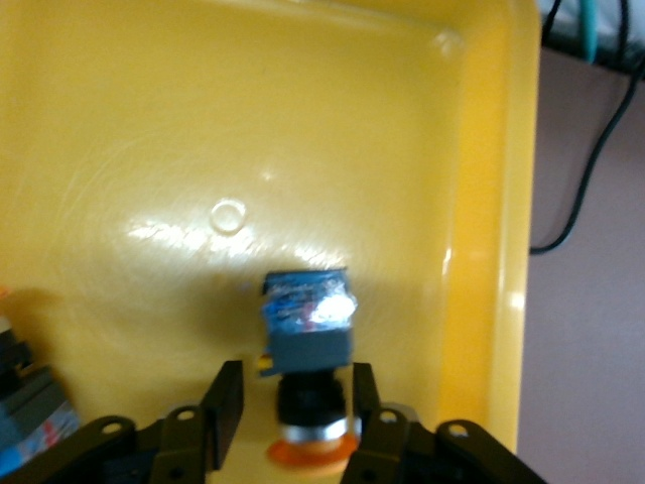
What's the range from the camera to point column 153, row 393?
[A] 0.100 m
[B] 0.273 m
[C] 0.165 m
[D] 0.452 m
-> [C]
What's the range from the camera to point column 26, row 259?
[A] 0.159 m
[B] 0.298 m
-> [A]
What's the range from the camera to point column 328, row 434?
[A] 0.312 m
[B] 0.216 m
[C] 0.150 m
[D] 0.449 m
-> [C]
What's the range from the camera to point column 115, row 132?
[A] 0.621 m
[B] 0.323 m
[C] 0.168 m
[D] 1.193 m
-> [C]
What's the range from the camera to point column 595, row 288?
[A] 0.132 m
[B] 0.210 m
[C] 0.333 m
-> [B]
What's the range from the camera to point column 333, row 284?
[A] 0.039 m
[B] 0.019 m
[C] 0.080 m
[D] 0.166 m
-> [D]
